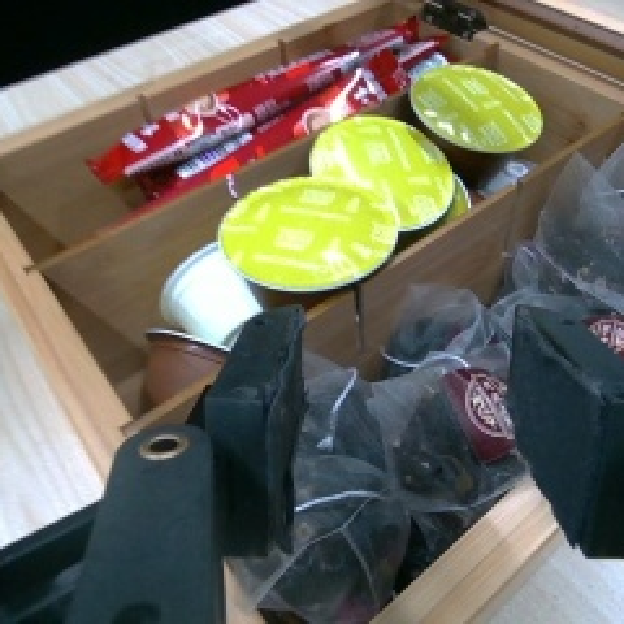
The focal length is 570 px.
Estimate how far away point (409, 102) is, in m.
0.226
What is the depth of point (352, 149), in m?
0.204
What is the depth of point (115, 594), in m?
0.047
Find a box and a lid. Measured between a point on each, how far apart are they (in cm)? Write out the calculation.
Box: at (81, 266), depth ≈ 17.8 cm
Lid: at (308, 235), depth ≈ 16.5 cm
Difference in the image plane ≈ 7.3 cm
Depth difference = 17.8 − 16.5 = 1.3 cm
Total distance = √(difference in the image plane² + depth difference²) = √(7.3² + 1.3²) = 7.4 cm
